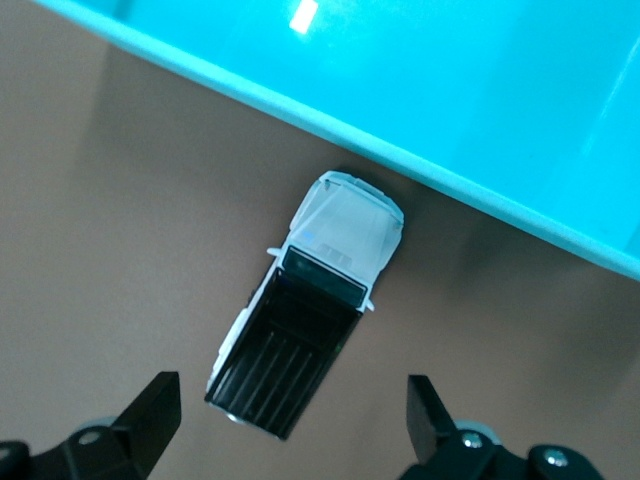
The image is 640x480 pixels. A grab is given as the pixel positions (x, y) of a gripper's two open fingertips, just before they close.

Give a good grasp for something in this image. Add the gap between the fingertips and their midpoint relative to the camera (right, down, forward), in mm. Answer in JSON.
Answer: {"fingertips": [[251, 260], [368, 323]], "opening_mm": 68, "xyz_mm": [-6, 26, 196]}

